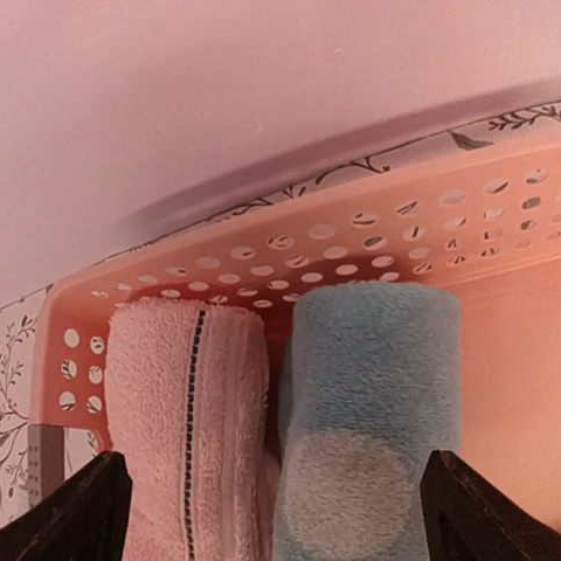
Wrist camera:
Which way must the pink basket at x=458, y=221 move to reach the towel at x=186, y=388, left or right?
Left.

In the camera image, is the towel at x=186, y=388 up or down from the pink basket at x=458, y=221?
Down.

